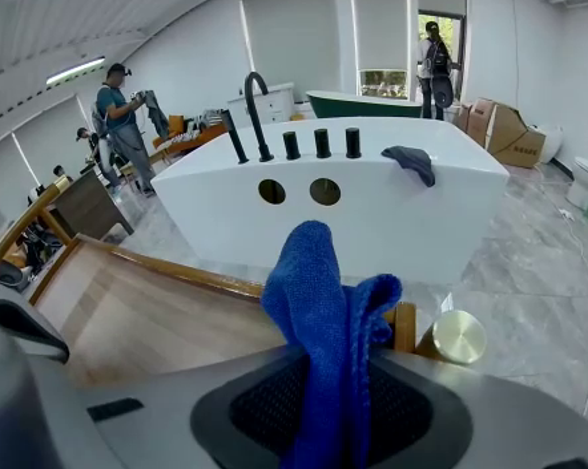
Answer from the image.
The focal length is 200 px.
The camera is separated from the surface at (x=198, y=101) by 3.47 m.
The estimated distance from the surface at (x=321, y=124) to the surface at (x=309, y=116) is 2.56 m.
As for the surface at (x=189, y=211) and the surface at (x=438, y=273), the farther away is the surface at (x=189, y=211).
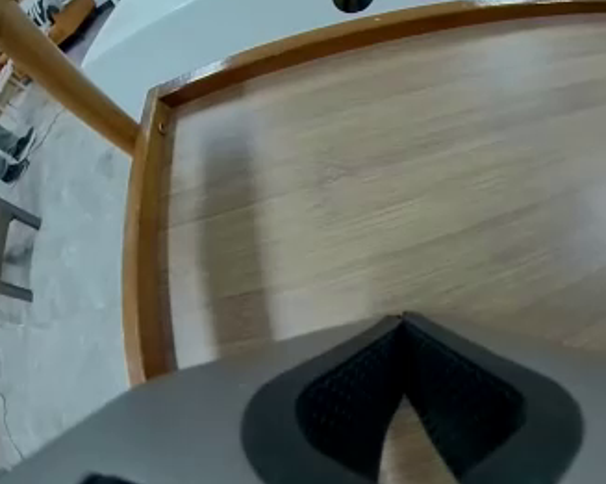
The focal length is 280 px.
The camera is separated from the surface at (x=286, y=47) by 0.15 m.
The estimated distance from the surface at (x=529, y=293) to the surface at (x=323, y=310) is 0.09 m.
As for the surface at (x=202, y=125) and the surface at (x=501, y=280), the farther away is the surface at (x=202, y=125).
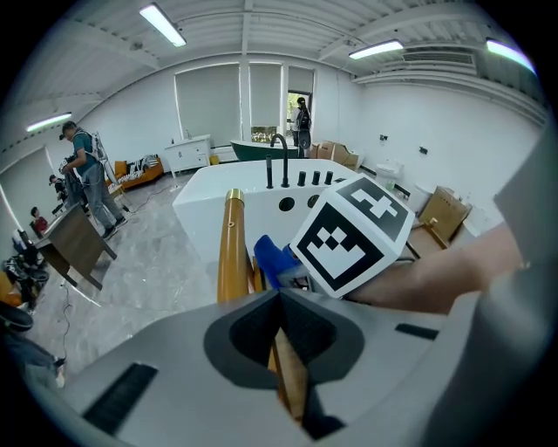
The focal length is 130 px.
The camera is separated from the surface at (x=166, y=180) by 2.44 m.
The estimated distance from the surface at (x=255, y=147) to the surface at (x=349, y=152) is 2.08 m.
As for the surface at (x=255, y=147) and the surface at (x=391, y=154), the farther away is the surface at (x=391, y=154).
